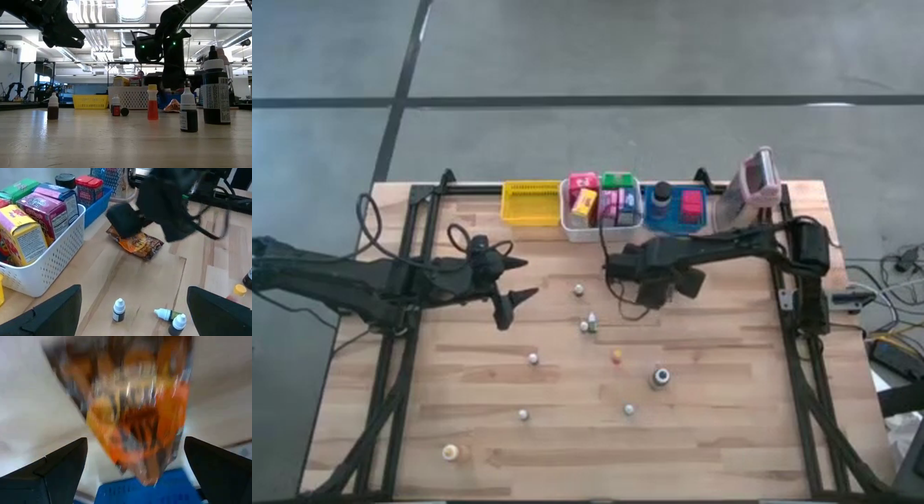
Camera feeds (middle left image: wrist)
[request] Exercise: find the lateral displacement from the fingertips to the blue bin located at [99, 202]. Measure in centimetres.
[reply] left 5.9 centimetres
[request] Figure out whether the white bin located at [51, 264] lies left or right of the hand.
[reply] left
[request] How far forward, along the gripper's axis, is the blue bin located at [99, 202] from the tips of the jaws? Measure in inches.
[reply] approx. 16.1 inches
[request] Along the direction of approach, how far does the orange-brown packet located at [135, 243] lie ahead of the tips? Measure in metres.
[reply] approx. 0.310 metres
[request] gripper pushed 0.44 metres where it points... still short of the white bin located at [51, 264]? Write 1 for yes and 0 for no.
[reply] 0
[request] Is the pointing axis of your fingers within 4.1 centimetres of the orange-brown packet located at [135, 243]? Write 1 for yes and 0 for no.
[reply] 0
